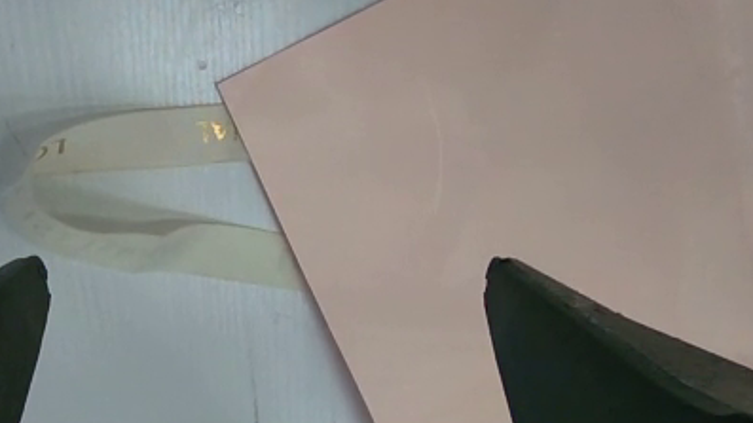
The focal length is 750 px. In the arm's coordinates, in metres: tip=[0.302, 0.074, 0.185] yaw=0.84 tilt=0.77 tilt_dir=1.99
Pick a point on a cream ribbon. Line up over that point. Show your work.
Cream ribbon: pixel (84, 224)
Going straight down, the gripper lands at: (118, 158)
Error right in the image ≈ -0.015 m
Error up in the image ≈ -0.025 m
Image right, in the arm's axes = (cos(yaw), sin(yaw)) = (cos(0.84), sin(0.84)) = (0.667, 0.745)
Image up, in the arm's axes = (-sin(yaw), cos(yaw)) = (-0.745, 0.667)
Move = error right × image right + error up × image up = -0.015 × (0.667, 0.745) + (-0.025) × (-0.745, 0.667) = (0.009, -0.028) m
Target = tip + move = (0.302, 0.074) + (0.009, -0.028) = (0.311, 0.046) m
Distance to move = √(0.009² + (-0.028)²) = 0.029 m
Lined up to begin with (within 0.02 m)? 0.029 ≥ 0.02, so no
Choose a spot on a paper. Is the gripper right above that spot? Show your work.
Paper: pixel (623, 103)
Going straight down, the gripper lands at: (118, 158)
Error right in the image ≈ 0.261 m
Error up in the image ≈ 0.014 m
Image right, in the arm's axes = (cos(yaw), sin(yaw)) = (cos(0.84), sin(0.84)) = (0.667, 0.745)
Image up, in the arm's axes = (-sin(yaw), cos(yaw)) = (-0.745, 0.667)
Move = error right × image right + error up × image up = 0.261 × (0.667, 0.745) + 0.014 × (-0.745, 0.667) = (0.164, 0.204) m
Target = tip + move = (0.302, 0.074) + (0.164, 0.204) = (0.466, 0.278) m
Distance to move = √(0.164² + 0.204²) = 0.262 m
Lined up (within 0.02 m)? 0.262 ≥ 0.02, so no
